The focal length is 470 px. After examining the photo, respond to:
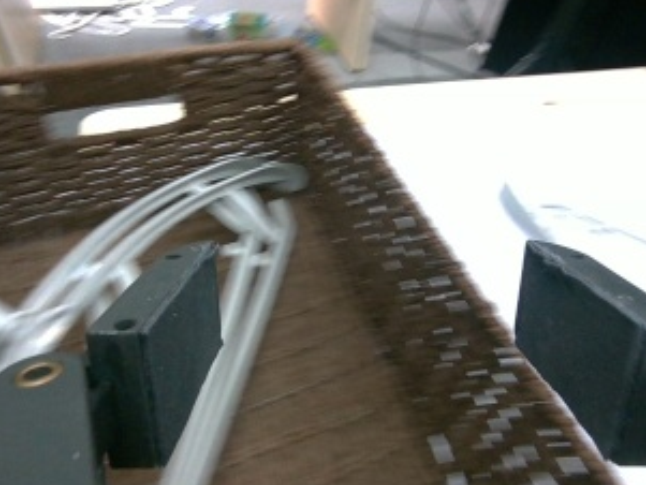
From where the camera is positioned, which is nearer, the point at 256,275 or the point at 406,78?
the point at 256,275

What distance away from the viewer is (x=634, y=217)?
16.51 inches

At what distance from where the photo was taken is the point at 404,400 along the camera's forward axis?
0.27 metres

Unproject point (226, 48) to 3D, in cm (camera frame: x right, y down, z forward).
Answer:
(-6.3, -12.7, 30.4)

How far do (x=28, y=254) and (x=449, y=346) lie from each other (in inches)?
11.07

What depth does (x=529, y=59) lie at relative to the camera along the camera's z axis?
1.46m

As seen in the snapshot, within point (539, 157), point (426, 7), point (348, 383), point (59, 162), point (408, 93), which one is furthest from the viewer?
point (426, 7)

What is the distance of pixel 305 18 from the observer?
6.783 feet

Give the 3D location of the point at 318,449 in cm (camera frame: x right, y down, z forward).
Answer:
(-0.2, 11.3, 25.5)

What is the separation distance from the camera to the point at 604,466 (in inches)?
5.96

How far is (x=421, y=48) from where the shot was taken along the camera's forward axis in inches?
77.71

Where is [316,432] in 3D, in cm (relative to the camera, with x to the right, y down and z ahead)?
(-0.3, 10.6, 26.0)

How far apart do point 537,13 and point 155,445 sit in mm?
1638

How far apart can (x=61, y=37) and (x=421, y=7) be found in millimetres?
1589

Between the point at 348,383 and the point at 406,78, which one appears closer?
the point at 348,383

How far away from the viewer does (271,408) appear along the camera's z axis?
267 mm

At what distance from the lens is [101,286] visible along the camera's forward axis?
0.945 feet

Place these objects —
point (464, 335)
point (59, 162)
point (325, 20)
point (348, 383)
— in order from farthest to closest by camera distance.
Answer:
point (325, 20) > point (59, 162) > point (348, 383) > point (464, 335)

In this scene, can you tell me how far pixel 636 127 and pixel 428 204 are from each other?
0.31 meters

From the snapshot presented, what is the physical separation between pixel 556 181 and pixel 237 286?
0.33m

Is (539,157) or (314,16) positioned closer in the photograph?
(539,157)

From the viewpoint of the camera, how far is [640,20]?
3.798 feet

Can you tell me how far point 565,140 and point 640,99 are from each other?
17.3 centimetres
